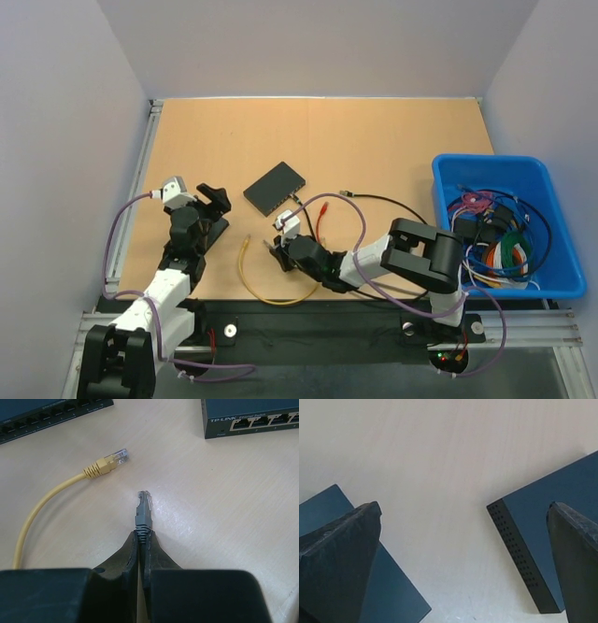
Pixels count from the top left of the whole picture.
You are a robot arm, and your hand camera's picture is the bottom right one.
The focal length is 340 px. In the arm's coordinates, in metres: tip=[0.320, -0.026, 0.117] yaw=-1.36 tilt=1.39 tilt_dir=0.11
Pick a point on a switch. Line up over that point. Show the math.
Switch: at (584, 488)
Going straight down, the gripper lands at: (393, 559)
Gap right in the picture ≈ 0.166 m
Gap up in the picture ≈ 0.079 m
Picture right, in the arm's axes = (cos(yaw), sin(yaw)) = (cos(-1.36), sin(-1.36)) = (0.209, -0.978)
Picture up, in the arm's axes = (-sin(yaw), cos(yaw)) = (0.978, 0.209)
Move = gap right · picture right + gap up · picture up = 0.166 · (0.209, -0.978) + 0.079 · (0.978, 0.209) = (0.112, -0.146) m
Goal = tip + move = (0.320, -0.026) + (0.112, -0.146) = (0.432, -0.172) m
Distance to move = √(0.112² + (-0.146)²) = 0.184 m
Lined up before the move (within 0.02 m)? 0.184 ≥ 0.02, so no
